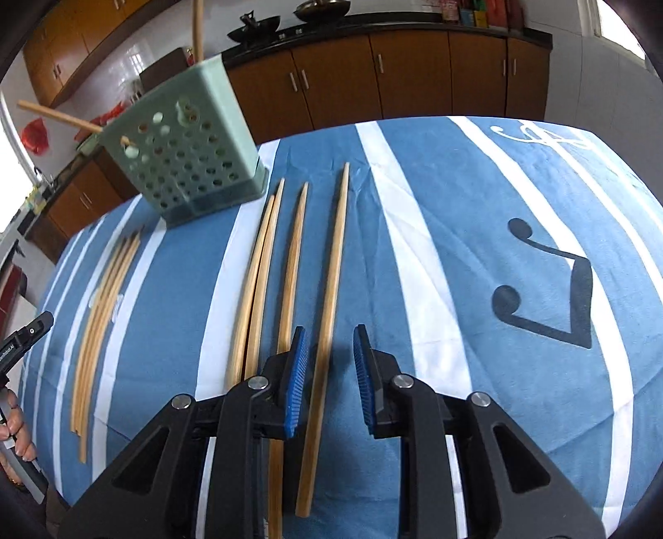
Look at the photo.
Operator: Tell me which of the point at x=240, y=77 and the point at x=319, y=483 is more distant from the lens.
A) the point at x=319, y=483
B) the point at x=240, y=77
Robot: B
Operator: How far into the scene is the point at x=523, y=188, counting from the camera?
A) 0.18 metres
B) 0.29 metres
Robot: A
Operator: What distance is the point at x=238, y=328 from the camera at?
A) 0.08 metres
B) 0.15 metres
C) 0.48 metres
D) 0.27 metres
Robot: B
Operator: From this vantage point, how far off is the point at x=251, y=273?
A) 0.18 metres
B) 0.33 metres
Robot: A
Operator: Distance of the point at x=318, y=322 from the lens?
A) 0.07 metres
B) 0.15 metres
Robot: B
